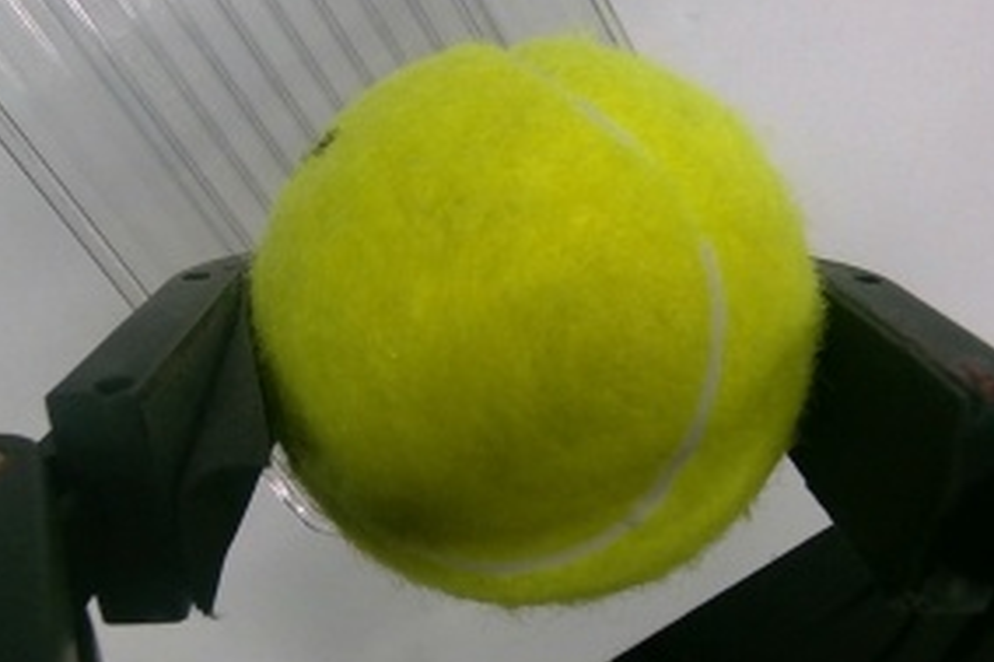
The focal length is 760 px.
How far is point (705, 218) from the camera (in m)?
0.06
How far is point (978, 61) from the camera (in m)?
0.22
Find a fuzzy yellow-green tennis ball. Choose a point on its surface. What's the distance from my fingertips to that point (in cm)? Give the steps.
Where the fingertips would meet: pixel (524, 321), depth ≈ 10.8 cm
Fuzzy yellow-green tennis ball: pixel (537, 285), depth ≈ 5.9 cm
Ahead = object depth - fingertip depth = 5.9 - 10.8 = -4.9 cm
Right of the fingertips ≈ -0.1 cm
Down from the fingertips ≈ -0.1 cm
Distance = sqrt(ahead^2 + right^2 + down^2) = sqrt((-4.9)^2 + (-0.1)^2 + (-0.1)^2) = 4.9 cm
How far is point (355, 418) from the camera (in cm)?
6.5
